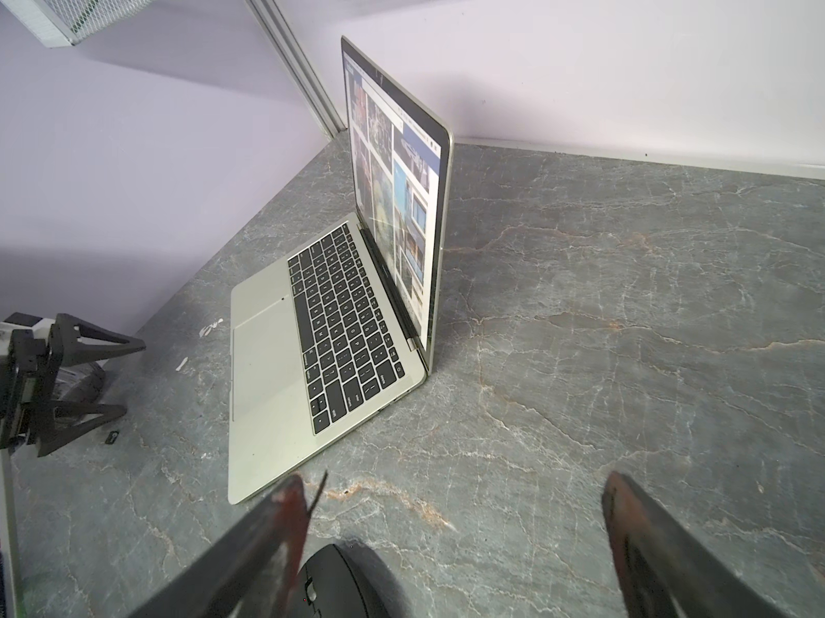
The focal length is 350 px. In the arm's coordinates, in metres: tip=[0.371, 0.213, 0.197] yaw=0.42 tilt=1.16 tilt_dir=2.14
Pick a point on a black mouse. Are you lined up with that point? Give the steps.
Black mouse: pixel (332, 588)
Where the gripper would land, going straight down: (543, 558)
Offset right in the image ~ -0.143 m
Offset up in the image ~ -0.017 m
Image right, in the arm's axes = (cos(yaw), sin(yaw)) = (cos(0.42), sin(0.42)) = (0.913, 0.408)
Image up, in the arm's axes = (-sin(yaw), cos(yaw)) = (-0.408, 0.913)
Move = offset right * image right + offset up * image up = -0.143 * (0.913, 0.408) + (-0.017) * (-0.408, 0.913) = (-0.124, -0.074) m
Target = tip + move = (0.371, 0.213) + (-0.124, -0.074) = (0.247, 0.139) m
Distance to move = sqrt((-0.124)**2 + (-0.074)**2) = 0.144 m
Lined up (within 0.02 m)? 0.144 >= 0.02, so no
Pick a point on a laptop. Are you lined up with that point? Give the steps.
Laptop: pixel (335, 314)
Where the gripper would land, going straight down: (543, 558)
Offset right in the image ~ -0.213 m
Offset up in the image ~ 0.228 m
Image right, in the arm's axes = (cos(yaw), sin(yaw)) = (cos(0.42), sin(0.42)) = (0.913, 0.408)
Image up, in the arm's axes = (-sin(yaw), cos(yaw)) = (-0.408, 0.913)
Move = offset right * image right + offset up * image up = -0.213 * (0.913, 0.408) + 0.228 * (-0.408, 0.913) = (-0.287, 0.121) m
Target = tip + move = (0.371, 0.213) + (-0.287, 0.121) = (0.084, 0.334) m
Distance to move = sqrt((-0.287)**2 + 0.121**2) = 0.311 m
Lined up (within 0.02 m)? 0.311 >= 0.02, so no
